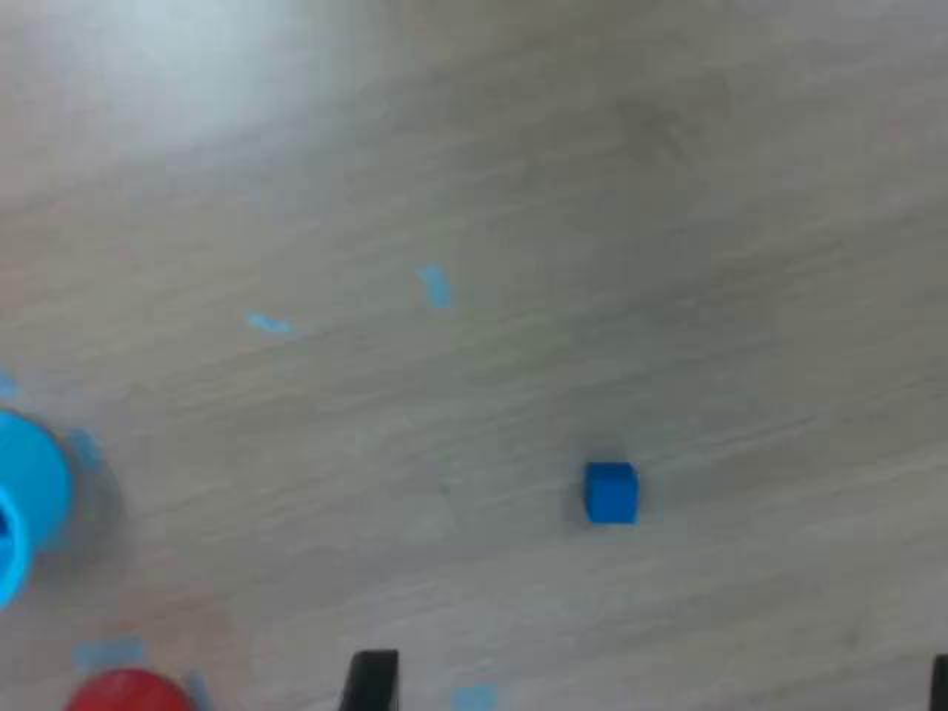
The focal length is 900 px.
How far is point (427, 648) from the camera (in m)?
0.548
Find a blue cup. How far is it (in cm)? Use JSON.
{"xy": [34, 470], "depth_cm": 46.9}
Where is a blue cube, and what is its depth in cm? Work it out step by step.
Location: (611, 482)
Edge pixels: (611, 462), (611, 523)
Size in the image = 523 - 462 = 61 px
Physical size: about 3.4 cm
Distance from the camera = focal length * physical size / size in the image = 900 * 3.4 / 61 = 50.2 cm
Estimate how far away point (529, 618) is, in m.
0.542
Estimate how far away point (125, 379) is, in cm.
49.6
